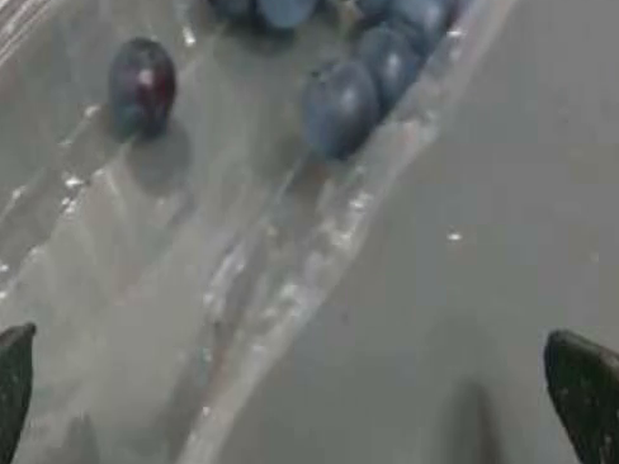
**I need to know: is pixel (x=253, y=341) nearer the camera than pixel (x=212, y=124) is?**
Yep.

**How far away does pixel (x=542, y=64) sit from the point where this was shot?**
About 20.5cm.

**I'd like the distance from the camera to pixel (x=405, y=198).**
About 17.2cm.

**What's the distance from my viewpoint to pixel (x=275, y=70)?**
About 19.6cm.

**From this vantage point, how far off is pixel (x=390, y=118)?**
About 18.2cm.

